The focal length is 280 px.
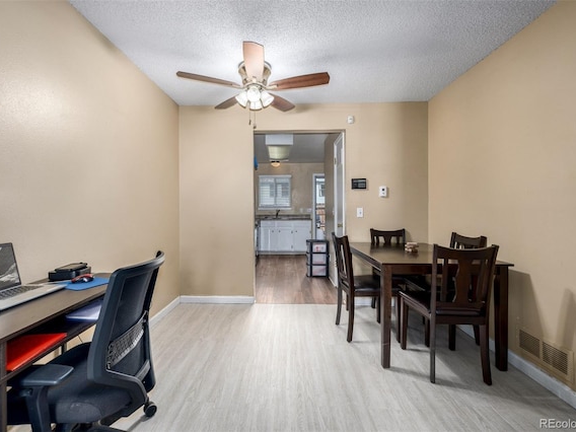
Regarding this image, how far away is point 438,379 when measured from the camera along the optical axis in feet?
6.37

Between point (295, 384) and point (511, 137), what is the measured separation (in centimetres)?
241

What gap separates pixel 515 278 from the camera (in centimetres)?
212

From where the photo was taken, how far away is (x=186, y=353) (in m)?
2.24

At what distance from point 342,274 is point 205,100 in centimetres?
252

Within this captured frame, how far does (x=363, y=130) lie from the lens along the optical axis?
3.48 metres

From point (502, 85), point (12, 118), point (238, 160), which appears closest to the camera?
point (12, 118)

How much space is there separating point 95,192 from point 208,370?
5.00ft

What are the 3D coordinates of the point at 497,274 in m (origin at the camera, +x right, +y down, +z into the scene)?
(1.51, 0.42, 2.06)

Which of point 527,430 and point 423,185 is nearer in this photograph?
point 527,430

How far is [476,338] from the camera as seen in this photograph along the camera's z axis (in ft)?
8.16

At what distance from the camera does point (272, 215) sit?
773 cm

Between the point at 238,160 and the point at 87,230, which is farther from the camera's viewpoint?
the point at 238,160

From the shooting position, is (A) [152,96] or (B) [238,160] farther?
(B) [238,160]

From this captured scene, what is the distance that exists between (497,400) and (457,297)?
62cm

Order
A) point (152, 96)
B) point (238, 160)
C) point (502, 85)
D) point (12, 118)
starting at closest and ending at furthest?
point (12, 118)
point (502, 85)
point (152, 96)
point (238, 160)

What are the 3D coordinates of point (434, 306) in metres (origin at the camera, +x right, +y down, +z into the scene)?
(0.98, 0.61, 1.90)

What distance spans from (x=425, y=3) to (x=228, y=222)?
2.73 meters

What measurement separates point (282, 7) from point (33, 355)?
2194 millimetres

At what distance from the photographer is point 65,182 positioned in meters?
1.70

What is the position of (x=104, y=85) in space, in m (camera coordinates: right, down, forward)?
(-1.39, -0.99, 2.08)

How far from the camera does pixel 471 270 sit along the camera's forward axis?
6.05 ft

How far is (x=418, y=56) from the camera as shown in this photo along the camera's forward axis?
2423 millimetres
